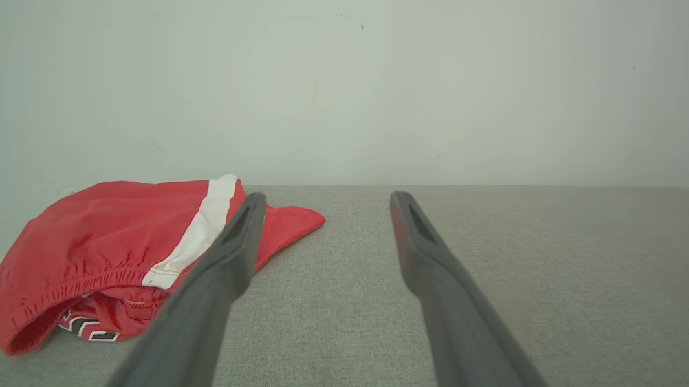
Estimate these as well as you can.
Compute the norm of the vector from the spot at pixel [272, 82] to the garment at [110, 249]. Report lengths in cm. 42.0cm
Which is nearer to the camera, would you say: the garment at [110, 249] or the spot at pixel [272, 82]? the garment at [110, 249]
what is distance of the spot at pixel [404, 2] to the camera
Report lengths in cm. 54.7cm
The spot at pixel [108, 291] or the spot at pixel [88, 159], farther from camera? the spot at pixel [88, 159]
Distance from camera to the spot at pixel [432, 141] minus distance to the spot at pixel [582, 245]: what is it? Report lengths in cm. 28.1cm
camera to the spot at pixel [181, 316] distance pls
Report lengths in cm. 6.2cm
